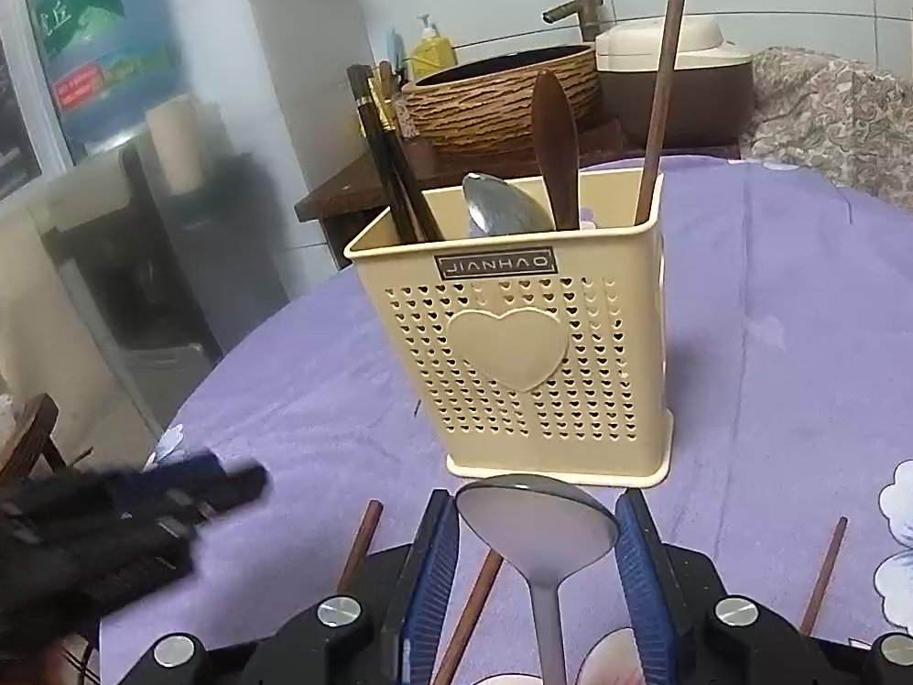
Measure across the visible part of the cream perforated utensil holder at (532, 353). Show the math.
Physical size ≈ 13.2 cm
Opposite edges: (389, 338), (663, 325)
Size in the image = √((663 - 389)² + (338 - 325)²) = 274 px
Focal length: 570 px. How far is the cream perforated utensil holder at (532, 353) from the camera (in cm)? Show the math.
Depth = focal length × physical size / size in the image = 570 × 13.2 / 274 = 27.5 cm
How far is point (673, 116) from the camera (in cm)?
73.2
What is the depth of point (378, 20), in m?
1.141
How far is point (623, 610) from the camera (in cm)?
24.4
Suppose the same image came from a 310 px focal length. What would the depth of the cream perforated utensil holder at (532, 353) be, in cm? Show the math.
Depth = focal length × physical size / size in the image = 310 × 13.2 / 274 = 14.9 cm
